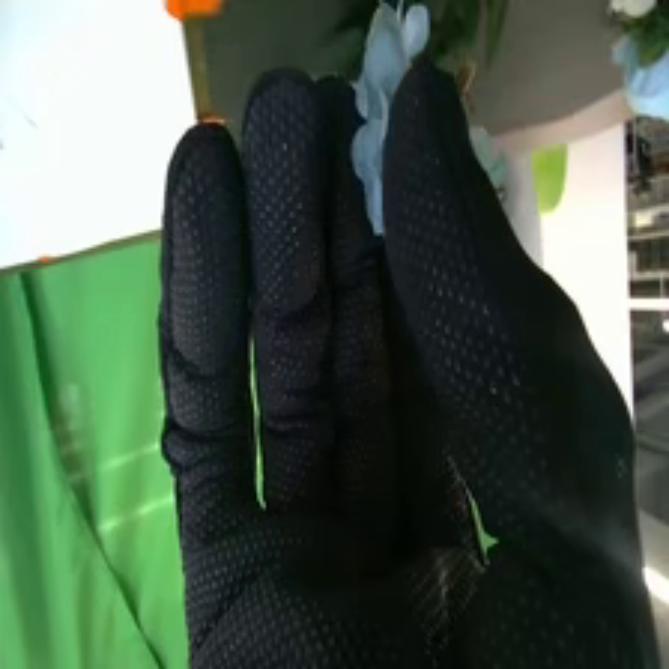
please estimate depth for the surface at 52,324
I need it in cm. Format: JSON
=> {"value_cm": 110}
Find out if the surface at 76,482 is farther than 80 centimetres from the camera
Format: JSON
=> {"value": true}
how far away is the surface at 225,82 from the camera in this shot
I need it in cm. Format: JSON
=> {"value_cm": 15}
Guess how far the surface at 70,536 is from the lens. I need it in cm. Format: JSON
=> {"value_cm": 112}
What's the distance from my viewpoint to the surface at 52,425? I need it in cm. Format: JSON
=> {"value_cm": 109}
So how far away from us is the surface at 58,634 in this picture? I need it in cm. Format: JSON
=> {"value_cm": 112}
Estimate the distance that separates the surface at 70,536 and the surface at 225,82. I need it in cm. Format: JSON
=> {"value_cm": 136}
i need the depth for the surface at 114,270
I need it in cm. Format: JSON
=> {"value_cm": 115}
